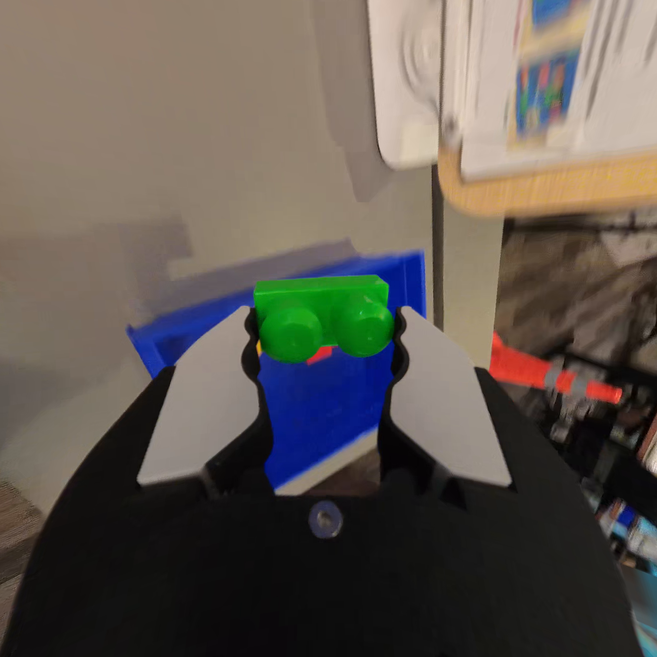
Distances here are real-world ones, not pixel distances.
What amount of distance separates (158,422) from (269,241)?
279mm

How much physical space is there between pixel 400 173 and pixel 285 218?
0.178 m

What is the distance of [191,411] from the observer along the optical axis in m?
0.073

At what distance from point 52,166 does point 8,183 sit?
0.108 feet

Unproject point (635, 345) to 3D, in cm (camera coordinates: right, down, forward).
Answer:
(399.9, 22.5, 358.9)

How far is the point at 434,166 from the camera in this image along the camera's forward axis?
0.395 metres

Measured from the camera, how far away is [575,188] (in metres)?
0.223

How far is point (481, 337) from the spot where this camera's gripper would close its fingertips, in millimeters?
559

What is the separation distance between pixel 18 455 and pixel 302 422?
0.287 m

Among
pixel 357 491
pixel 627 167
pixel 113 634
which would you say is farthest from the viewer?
pixel 357 491

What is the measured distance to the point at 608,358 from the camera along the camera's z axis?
3.306 m

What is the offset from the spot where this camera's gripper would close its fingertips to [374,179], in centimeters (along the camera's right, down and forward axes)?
(6.0, -18.3, 21.4)

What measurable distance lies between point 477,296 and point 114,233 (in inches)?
22.35

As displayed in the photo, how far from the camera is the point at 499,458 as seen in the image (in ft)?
0.208

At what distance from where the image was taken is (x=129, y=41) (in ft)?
0.716

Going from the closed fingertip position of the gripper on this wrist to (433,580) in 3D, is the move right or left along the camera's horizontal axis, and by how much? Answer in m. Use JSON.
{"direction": "right", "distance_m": 0.017}

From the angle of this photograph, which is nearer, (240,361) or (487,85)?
(240,361)

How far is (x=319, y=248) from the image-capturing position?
0.351 meters

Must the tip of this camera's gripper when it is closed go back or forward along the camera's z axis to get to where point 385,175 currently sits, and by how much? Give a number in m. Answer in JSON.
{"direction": "forward", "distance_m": 0.220}

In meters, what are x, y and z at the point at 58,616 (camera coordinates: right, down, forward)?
(-0.041, 0.043, 0.041)

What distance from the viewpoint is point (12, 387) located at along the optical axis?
0.250 m

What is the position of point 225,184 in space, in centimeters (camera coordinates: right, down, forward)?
(-10.5, -14.6, 28.0)

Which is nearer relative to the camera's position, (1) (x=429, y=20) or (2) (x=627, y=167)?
(2) (x=627, y=167)

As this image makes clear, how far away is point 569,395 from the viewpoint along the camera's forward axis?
299.8cm

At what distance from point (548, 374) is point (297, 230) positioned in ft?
5.709

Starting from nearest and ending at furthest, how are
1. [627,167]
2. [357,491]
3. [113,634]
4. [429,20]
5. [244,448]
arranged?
1. [113,634]
2. [244,448]
3. [627,167]
4. [429,20]
5. [357,491]
